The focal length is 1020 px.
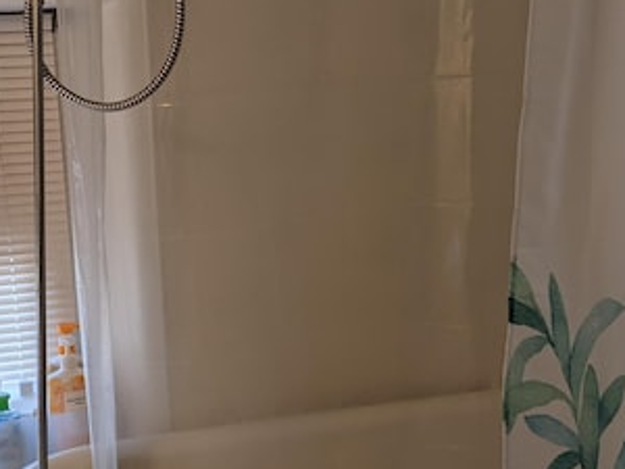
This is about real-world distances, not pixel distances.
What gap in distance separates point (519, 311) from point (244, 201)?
2.23ft

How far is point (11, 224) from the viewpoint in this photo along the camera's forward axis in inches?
85.9

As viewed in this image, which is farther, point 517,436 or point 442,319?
point 442,319

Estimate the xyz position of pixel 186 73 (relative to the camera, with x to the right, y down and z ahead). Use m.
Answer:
(-0.22, -0.28, 1.79)

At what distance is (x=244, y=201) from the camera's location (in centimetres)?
187

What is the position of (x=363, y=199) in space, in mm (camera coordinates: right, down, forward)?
(97, -66, 1962)

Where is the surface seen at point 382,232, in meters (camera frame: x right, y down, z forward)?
(0.13, 0.00, 1.98)

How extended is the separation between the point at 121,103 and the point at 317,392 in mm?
753

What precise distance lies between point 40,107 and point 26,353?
0.87m

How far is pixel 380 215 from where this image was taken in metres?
1.98

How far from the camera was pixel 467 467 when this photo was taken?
6.70 ft

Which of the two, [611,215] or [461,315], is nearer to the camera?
[611,215]

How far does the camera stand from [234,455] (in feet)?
6.34

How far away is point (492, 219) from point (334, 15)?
0.49 m

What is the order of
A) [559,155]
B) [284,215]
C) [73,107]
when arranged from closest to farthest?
1. [559,155]
2. [73,107]
3. [284,215]

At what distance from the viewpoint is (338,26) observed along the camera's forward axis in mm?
1902

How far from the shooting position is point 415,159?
1.97m

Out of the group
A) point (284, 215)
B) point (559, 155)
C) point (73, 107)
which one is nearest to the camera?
point (559, 155)

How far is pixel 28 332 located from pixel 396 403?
83 cm

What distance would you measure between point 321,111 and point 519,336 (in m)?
0.72

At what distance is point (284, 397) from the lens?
6.53 feet

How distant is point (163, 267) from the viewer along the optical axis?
181 cm

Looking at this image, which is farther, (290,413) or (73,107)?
(290,413)
